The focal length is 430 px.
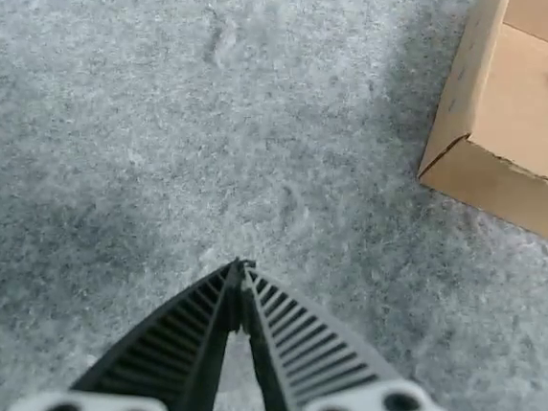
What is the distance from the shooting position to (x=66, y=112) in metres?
0.226

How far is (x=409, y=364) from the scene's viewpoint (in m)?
0.201

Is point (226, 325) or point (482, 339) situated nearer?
point (226, 325)

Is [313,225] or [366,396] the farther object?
[313,225]

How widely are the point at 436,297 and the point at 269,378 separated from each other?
0.479ft

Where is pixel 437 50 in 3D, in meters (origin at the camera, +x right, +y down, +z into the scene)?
(0.102, -0.097, 0.274)

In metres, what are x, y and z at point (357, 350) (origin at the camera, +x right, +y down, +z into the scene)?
(0.017, 0.030, 0.091)

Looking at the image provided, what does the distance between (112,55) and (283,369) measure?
0.707ft

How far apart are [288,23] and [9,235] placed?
19.5 cm

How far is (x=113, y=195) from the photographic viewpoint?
21.2cm

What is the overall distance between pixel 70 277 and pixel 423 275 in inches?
6.66

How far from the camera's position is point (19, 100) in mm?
225

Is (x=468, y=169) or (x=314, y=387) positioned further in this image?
(x=468, y=169)

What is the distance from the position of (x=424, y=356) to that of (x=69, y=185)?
7.45 inches

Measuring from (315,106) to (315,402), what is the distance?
0.636 ft

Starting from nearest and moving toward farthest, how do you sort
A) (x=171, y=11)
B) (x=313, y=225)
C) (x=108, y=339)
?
(x=108, y=339), (x=313, y=225), (x=171, y=11)

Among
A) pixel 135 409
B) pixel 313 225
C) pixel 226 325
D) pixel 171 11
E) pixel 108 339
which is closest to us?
pixel 135 409

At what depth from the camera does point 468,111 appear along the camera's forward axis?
0.662ft

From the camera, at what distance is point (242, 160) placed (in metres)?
0.228

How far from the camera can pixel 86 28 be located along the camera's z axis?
0.247 metres

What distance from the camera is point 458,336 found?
0.686 ft

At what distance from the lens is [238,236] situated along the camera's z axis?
0.698ft

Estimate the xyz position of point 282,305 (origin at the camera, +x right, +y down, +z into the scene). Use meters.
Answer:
(0.002, 0.025, 0.109)
